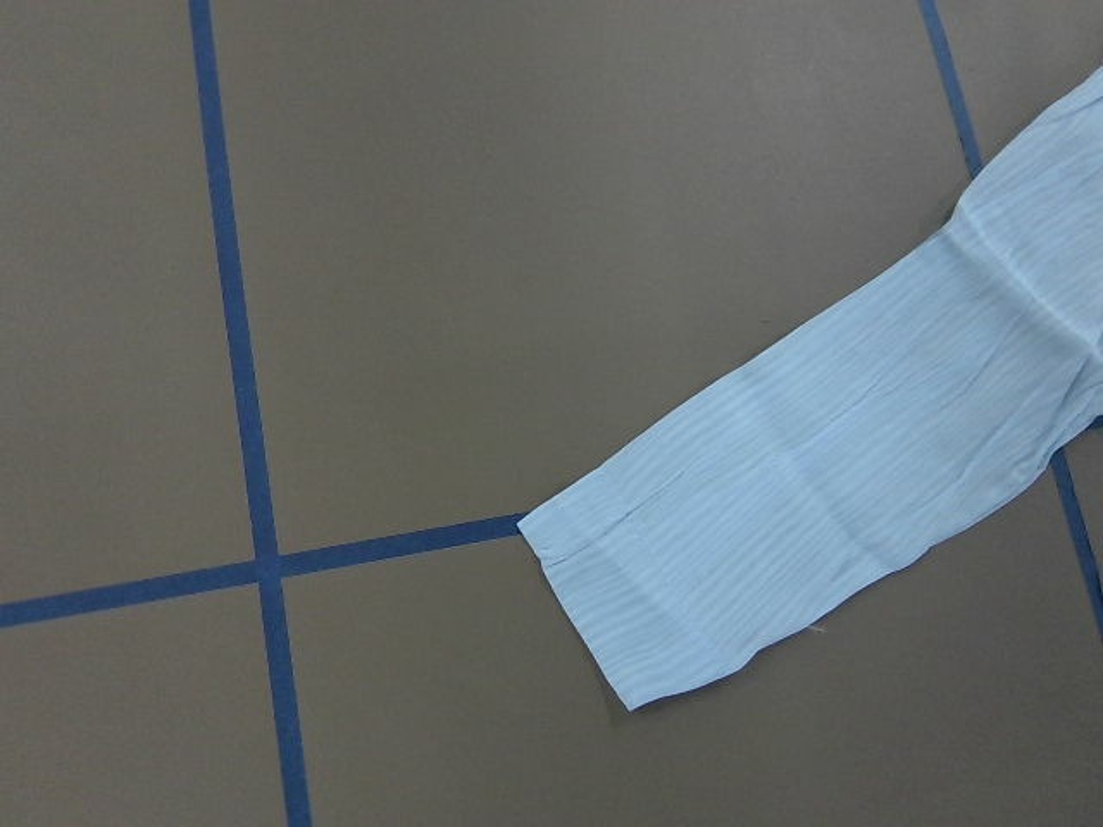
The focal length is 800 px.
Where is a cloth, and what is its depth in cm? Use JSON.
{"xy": [898, 417], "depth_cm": 41.3}
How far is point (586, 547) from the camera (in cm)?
37.7
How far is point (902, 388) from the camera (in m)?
0.416
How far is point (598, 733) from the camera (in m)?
0.366
